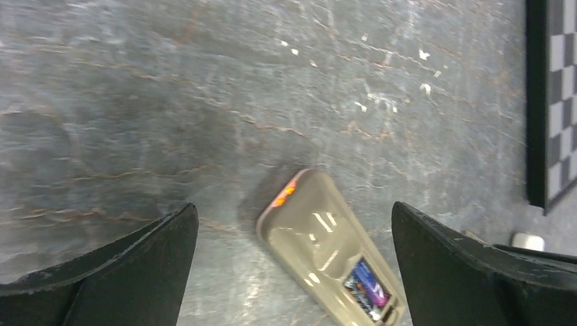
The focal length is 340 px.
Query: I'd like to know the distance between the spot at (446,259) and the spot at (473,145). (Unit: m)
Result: 0.244 m
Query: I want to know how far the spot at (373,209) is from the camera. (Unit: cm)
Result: 22.6 cm
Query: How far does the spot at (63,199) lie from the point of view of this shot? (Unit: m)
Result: 0.125 m
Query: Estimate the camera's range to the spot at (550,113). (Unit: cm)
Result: 35.1 cm
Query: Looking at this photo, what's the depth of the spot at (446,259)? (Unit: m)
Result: 0.093 m
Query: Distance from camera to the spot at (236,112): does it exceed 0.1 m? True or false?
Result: true
